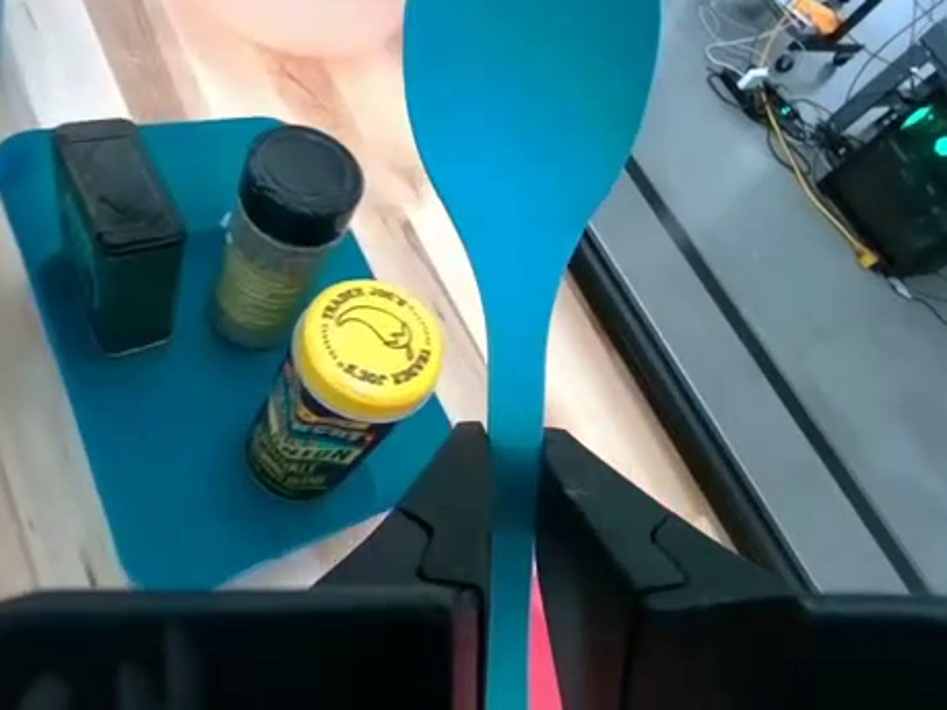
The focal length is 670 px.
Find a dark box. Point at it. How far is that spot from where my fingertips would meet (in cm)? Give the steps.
Where the fingertips would meet: pixel (519, 457), depth ≈ 10.9 cm
Dark box: pixel (112, 236), depth ≈ 23.0 cm
Ahead = object depth - fingertip depth = 23.0 - 10.9 = 12.1 cm
Right of the fingertips ≈ -12.8 cm
Down from the fingertips ≈ -5.5 cm
Distance = sqrt(ahead^2 + right^2 + down^2) = sqrt(12.1^2 + (-12.8)^2 + (-5.5)^2) = 18.5 cm
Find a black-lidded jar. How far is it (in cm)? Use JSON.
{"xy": [287, 219], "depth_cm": 24.5}
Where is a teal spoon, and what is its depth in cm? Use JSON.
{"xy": [527, 91], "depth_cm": 9.2}
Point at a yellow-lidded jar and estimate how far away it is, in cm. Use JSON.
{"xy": [349, 380], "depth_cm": 21.0}
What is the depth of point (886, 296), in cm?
234.4
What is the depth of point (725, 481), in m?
0.392
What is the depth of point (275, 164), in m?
0.245
